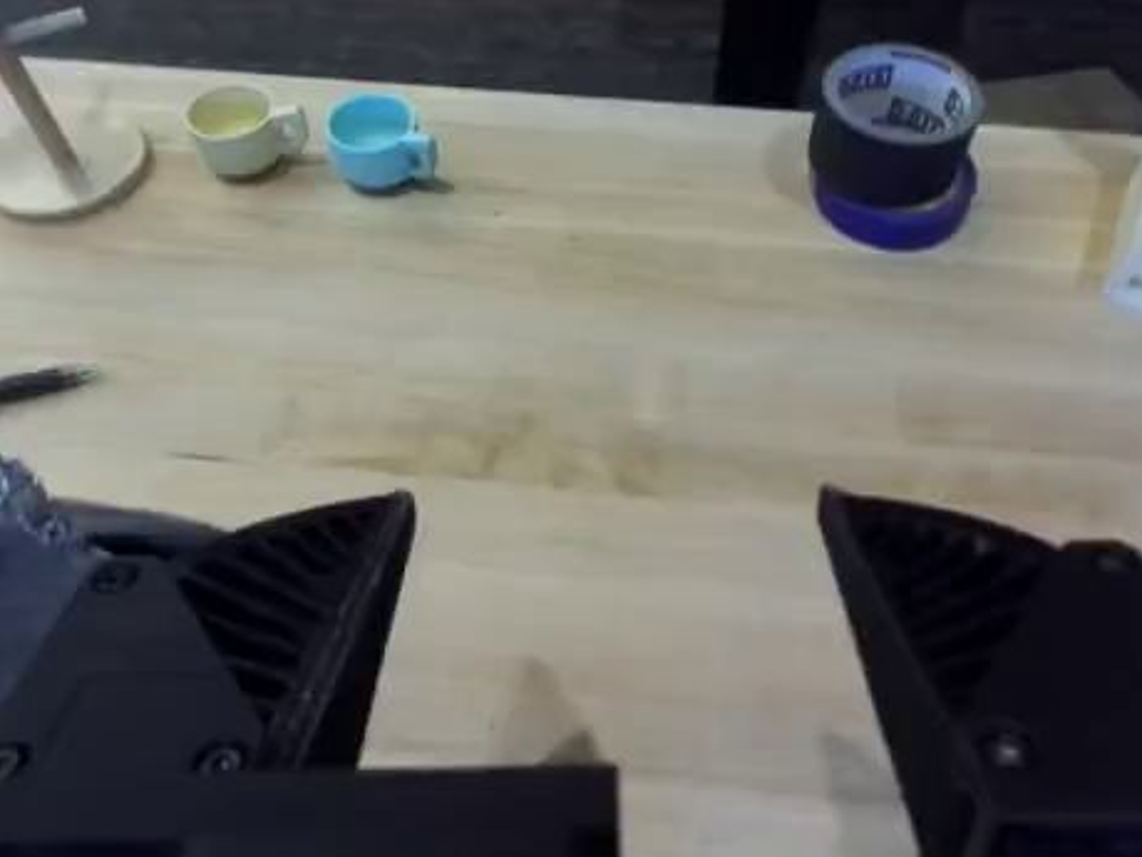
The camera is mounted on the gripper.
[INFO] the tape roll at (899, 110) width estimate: 9 centimeters
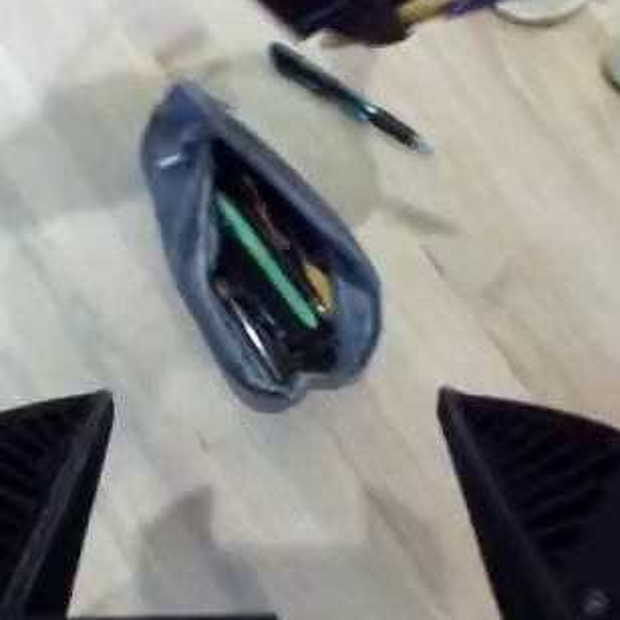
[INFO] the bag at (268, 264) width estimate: 10 centimeters
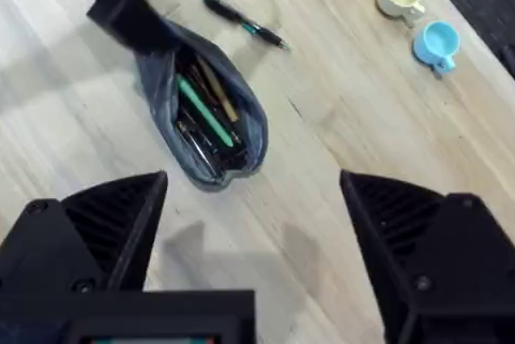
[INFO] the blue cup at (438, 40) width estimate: 6 centimeters
